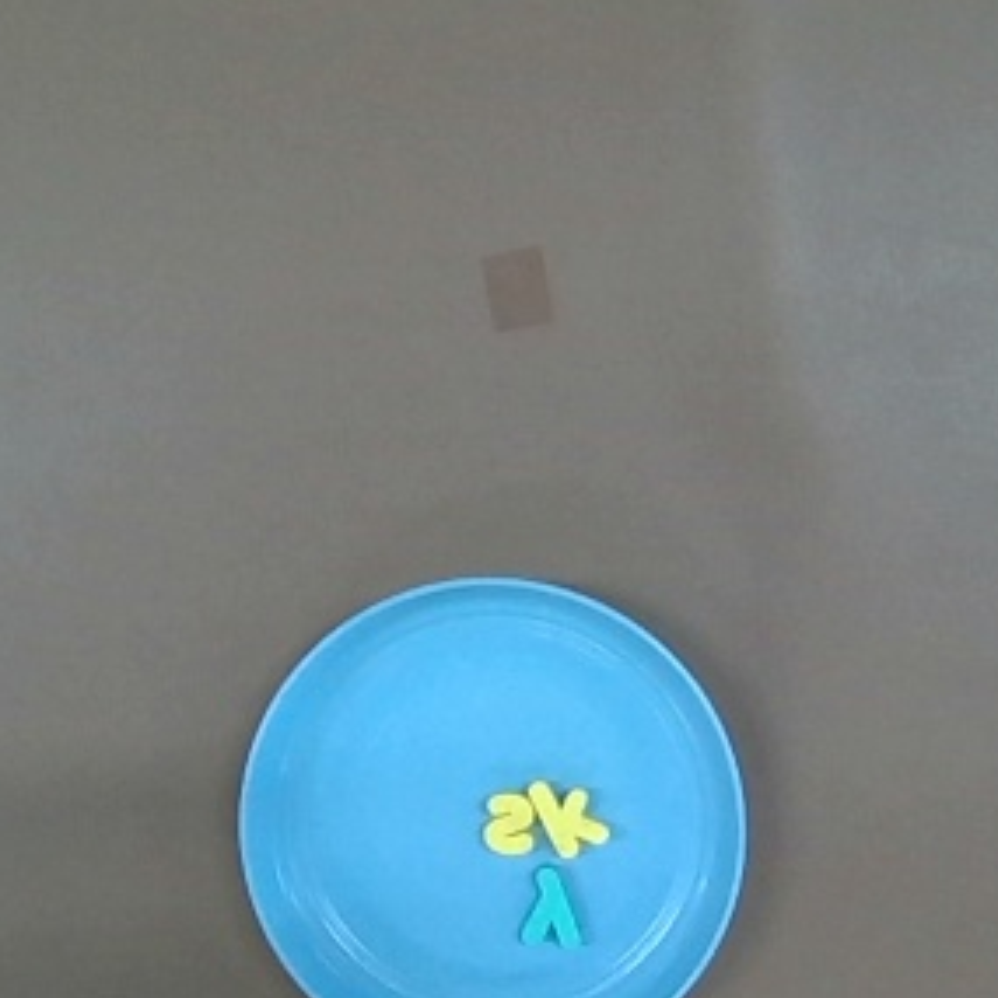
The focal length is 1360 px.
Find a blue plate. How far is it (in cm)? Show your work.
Location: (495, 807)
Endpoints: (243, 828), (744, 828)
Size in pixels = 744 - 243 = 501 px
Real size: about 19.7 cm
Depth = focal length * real size / size in pixels = 1360 * 19.7 / 501 = 53.5 cm
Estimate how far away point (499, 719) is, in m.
0.543
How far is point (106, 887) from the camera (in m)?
0.568
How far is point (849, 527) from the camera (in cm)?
53.1
